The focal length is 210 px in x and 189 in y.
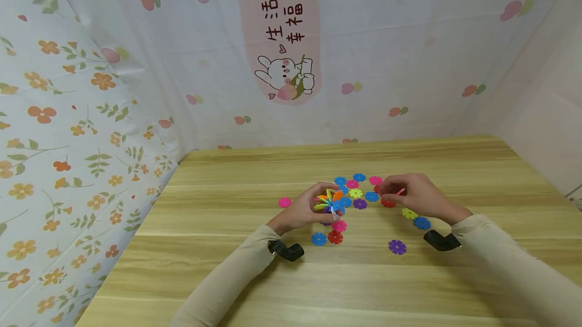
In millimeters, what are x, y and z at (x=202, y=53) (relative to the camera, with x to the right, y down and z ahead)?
(-198, -285, 493)

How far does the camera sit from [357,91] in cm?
54.5

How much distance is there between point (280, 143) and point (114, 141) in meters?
0.448

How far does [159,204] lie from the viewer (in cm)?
60.1

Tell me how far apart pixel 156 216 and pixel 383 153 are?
67.0cm

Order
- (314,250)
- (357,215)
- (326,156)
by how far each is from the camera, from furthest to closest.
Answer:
(326,156) → (357,215) → (314,250)

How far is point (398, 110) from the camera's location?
0.589 m

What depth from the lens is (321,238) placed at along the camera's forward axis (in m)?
0.470

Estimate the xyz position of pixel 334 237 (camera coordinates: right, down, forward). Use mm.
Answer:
(102, 178, 468)

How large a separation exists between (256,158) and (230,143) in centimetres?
12.5

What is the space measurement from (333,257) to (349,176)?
24.5 centimetres

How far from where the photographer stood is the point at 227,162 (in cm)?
69.5

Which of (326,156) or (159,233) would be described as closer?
(159,233)

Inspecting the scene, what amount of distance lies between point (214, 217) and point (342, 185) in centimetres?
34.3

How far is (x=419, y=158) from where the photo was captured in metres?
0.612

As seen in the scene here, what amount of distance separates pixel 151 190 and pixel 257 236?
405mm

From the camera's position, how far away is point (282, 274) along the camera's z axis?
16.73 inches

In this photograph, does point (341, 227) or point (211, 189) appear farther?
point (211, 189)

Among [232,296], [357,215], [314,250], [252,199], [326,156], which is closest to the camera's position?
[232,296]

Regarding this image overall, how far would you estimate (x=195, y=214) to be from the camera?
0.555 m

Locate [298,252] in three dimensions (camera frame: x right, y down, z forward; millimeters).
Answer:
(21, 186, 406)

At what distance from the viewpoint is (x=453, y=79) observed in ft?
1.694
